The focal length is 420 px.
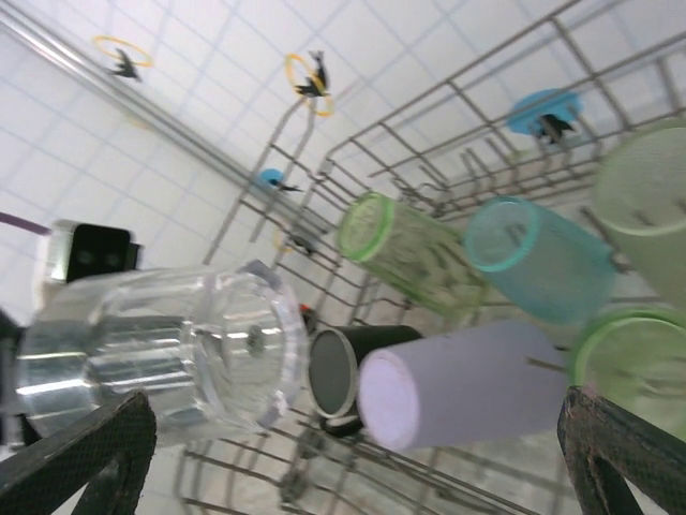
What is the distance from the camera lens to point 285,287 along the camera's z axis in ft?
0.544

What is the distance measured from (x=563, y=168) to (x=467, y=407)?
327mm

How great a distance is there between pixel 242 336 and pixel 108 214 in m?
0.724

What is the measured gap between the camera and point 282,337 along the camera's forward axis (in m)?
0.157

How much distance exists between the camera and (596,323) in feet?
0.657

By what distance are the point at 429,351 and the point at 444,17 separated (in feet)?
1.203

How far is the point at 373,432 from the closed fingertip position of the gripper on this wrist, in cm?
18.5

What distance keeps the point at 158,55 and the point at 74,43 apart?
18.1 centimetres

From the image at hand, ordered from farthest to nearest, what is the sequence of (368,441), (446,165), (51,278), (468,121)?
(446,165)
(468,121)
(368,441)
(51,278)

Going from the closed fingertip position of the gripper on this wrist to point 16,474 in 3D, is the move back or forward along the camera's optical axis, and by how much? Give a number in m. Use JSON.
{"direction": "back", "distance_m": 0.035}

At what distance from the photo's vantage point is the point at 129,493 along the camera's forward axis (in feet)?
0.278

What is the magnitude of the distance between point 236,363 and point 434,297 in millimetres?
255

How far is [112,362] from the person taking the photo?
5.89 inches

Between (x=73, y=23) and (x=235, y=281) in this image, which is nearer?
(x=235, y=281)

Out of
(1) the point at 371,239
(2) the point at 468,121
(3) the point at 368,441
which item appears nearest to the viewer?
(1) the point at 371,239

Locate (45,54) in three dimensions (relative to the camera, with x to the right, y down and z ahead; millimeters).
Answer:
(-516, -349, 710)

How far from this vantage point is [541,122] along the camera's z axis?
1.674 feet

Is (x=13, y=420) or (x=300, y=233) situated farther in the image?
(x=300, y=233)

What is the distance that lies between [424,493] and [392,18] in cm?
49.0

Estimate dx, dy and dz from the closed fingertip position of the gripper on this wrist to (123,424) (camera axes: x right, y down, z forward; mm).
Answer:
(-47, -2, -12)

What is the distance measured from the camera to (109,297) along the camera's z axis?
166 mm

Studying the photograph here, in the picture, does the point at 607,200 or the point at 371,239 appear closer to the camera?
the point at 607,200

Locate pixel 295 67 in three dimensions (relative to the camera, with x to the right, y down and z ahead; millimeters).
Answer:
(-72, -266, 582)

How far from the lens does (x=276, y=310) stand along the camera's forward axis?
0.520ft

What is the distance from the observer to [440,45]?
474 mm

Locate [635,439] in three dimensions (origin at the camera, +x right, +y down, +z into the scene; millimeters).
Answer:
(48, 30, 69)

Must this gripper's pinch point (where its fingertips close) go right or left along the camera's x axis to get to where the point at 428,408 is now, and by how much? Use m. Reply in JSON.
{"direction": "right", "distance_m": 0.044}
